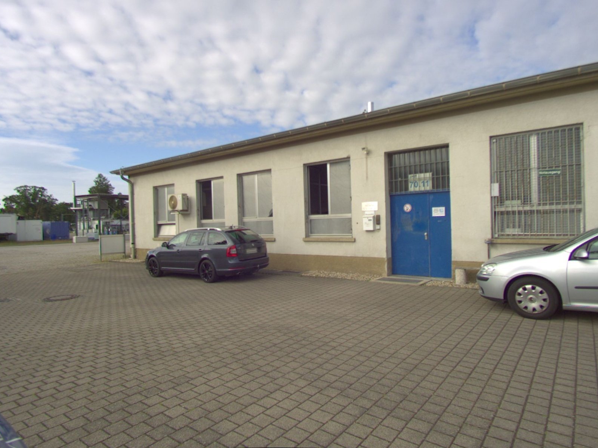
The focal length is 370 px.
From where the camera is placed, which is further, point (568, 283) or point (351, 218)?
point (351, 218)

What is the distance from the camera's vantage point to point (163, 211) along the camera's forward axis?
1622 cm

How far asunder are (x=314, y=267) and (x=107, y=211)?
184 feet

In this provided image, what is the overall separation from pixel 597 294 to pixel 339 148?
689 cm

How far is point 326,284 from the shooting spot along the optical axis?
377 inches

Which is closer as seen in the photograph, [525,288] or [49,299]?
[525,288]

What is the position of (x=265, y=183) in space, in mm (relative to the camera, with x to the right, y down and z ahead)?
(-1130, -1345, 12631)

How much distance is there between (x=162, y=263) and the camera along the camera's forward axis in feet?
36.4

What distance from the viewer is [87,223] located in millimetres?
58446

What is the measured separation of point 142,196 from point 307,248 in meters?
9.46

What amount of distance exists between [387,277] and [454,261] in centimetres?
168

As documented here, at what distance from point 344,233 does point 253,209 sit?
369 cm

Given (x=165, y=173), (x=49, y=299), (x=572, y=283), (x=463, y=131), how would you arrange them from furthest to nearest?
(x=165, y=173), (x=49, y=299), (x=463, y=131), (x=572, y=283)

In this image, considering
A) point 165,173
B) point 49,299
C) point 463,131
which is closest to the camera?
point 463,131

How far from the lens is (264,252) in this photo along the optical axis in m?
10.3

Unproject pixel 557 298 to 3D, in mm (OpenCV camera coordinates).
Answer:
(3646, 1030, 5485)

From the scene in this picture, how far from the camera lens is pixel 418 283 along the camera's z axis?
9.72 metres

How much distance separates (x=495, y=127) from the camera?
8.43 metres

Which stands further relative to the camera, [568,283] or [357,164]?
[357,164]

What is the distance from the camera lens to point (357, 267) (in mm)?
10461

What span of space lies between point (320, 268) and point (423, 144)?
14.5 ft

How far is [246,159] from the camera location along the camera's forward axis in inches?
508

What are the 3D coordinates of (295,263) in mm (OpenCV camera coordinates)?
(-131, 1207, 11733)
